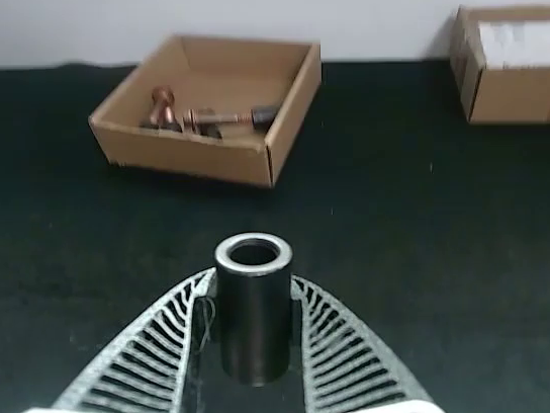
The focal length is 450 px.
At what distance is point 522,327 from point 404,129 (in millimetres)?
194

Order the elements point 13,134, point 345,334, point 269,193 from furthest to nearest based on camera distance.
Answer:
1. point 13,134
2. point 269,193
3. point 345,334

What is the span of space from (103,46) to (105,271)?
307 millimetres

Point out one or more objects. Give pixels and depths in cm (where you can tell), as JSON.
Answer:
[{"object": "dark sleeve", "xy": [252, 305], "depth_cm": 11.3}, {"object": "box", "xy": [290, 87]}]

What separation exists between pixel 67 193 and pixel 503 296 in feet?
1.073

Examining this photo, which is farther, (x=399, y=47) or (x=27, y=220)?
(x=399, y=47)

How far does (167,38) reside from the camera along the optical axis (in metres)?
0.463

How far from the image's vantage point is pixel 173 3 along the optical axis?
1.522ft

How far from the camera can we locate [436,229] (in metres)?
0.305

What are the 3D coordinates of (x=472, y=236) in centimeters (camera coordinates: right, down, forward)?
(13.0, 2.0, 29.7)

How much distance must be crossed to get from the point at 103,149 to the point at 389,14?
291mm

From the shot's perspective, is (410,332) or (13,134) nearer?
(410,332)

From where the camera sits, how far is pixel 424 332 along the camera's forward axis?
0.828 ft

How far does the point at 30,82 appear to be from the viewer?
51.7 cm

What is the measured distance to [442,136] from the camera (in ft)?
1.231

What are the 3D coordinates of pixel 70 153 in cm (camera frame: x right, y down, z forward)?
(-18.3, -4.7, 41.4)

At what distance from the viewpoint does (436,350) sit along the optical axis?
244 millimetres

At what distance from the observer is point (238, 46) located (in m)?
0.451
